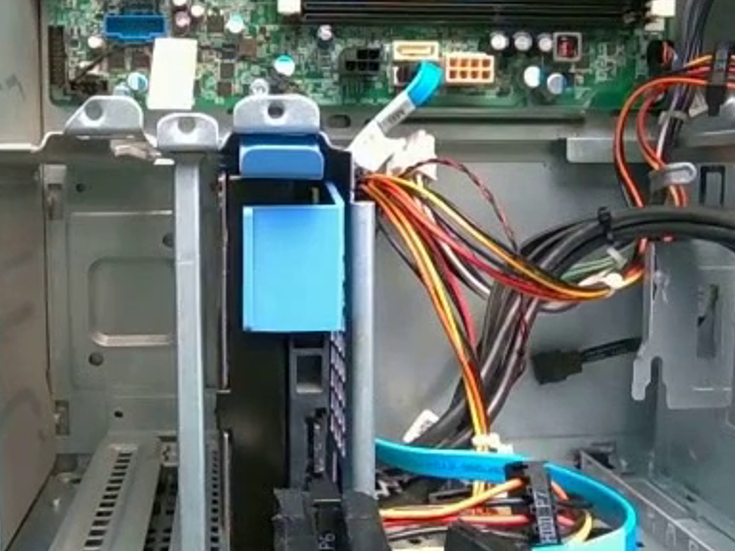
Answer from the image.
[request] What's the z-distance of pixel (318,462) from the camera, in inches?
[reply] 6.7
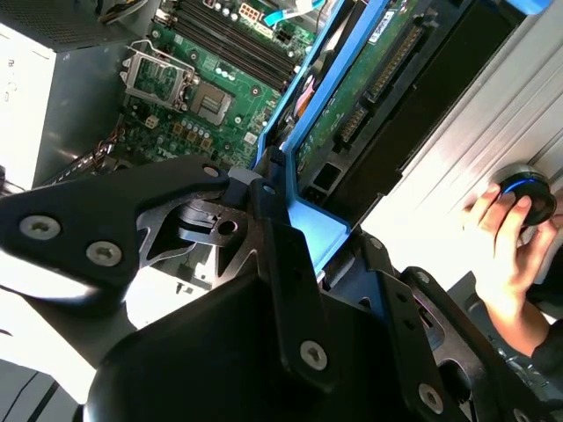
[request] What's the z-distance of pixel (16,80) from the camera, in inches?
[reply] 10.1
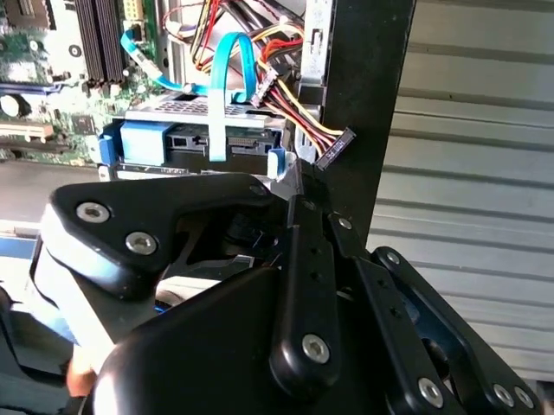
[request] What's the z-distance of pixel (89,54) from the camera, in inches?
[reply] 12.6
